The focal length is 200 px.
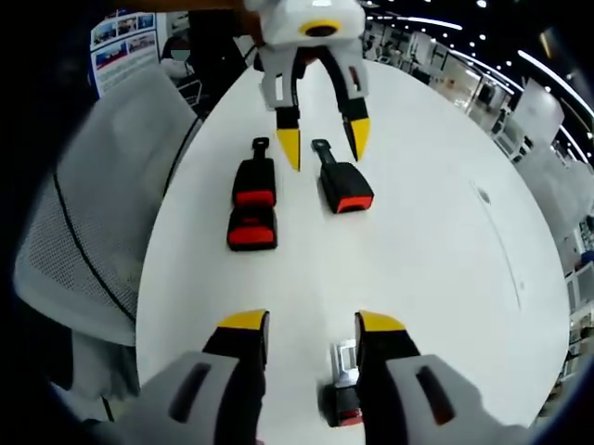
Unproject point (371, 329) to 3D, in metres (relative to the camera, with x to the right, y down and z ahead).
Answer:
(0.033, 0.049, 0.081)

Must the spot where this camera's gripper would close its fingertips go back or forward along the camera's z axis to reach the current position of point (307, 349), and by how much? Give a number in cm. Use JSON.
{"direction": "forward", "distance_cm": 2.6}

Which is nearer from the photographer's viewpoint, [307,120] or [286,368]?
[286,368]

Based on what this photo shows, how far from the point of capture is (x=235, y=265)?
0.189m

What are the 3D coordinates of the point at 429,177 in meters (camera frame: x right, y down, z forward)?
(0.224, -0.089, 0.291)

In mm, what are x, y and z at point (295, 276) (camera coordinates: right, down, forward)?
(-8, 49, 188)

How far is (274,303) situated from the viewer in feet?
0.565

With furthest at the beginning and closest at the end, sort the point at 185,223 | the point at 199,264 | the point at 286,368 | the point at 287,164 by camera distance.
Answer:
the point at 287,164 > the point at 185,223 > the point at 199,264 > the point at 286,368

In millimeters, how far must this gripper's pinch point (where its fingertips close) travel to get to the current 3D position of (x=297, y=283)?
60

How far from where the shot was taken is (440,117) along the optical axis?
20.28 inches

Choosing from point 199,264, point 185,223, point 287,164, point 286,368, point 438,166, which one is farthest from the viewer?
point 438,166

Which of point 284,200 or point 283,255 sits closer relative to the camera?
point 283,255

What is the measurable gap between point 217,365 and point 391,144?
0.406 m

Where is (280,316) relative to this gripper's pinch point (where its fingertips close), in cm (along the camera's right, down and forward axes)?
(-2.5, 2.0, 4.1)

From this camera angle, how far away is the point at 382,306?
0.575ft

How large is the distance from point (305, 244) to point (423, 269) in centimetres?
14.4

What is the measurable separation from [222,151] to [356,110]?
8.88 inches

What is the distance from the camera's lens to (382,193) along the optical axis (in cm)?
25.7

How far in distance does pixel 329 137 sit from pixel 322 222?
0.183 meters

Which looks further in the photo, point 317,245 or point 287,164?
point 287,164

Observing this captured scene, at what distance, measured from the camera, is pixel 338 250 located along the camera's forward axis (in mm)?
206

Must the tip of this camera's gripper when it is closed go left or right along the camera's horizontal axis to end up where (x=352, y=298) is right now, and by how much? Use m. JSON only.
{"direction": "right", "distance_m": 0.044}

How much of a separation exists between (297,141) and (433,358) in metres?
0.185

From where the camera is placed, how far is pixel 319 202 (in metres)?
0.239

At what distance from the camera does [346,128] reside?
17.2 cm

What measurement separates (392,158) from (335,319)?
0.912ft

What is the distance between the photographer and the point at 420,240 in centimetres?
21.9
